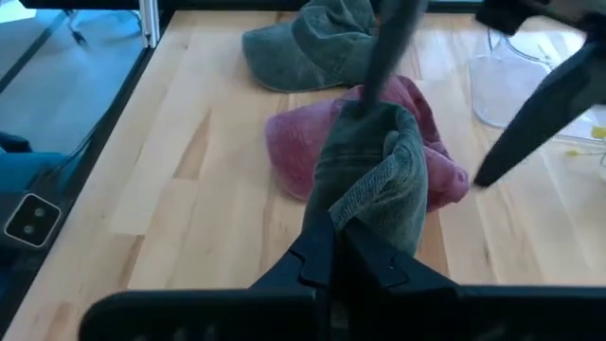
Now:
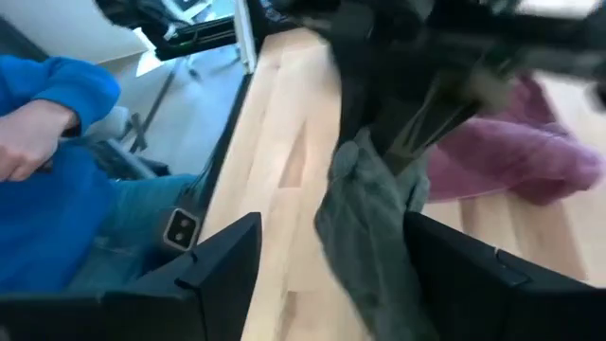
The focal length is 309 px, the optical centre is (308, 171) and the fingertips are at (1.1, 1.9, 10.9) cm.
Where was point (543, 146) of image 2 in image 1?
[430, 161]
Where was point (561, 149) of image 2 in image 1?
[442, 165]
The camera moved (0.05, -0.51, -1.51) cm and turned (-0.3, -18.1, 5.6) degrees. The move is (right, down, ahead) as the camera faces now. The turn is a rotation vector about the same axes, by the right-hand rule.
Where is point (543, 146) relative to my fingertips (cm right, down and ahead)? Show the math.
In image 1: (430, 161)
Lens distortion: small, but there's too little parallax to triangulate reliably
Estimated depth ~ 25.2 cm
Right of the camera ~ 19.4 cm
Down from the camera ~ -2.1 cm
From the fingertips = (right, down, depth) - fingertips = (19.4, -2.1, 25.2) - (1.1, 1.9, 10.9) = (18.3, -4.0, 14.3) cm
Between the fingers? no
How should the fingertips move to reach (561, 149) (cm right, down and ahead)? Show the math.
In image 1: (442, 165)
Lens distortion: small, but there's too little parallax to triangulate reliably
Estimated depth ~ 24.8 cm
Right of the camera ~ 20.5 cm
Down from the camera ~ -1.9 cm
From the fingertips = (right, down, depth) - fingertips = (20.5, -1.9, 24.8) - (1.1, 1.9, 10.9) = (19.4, -3.8, 13.9) cm
Between the fingers? no
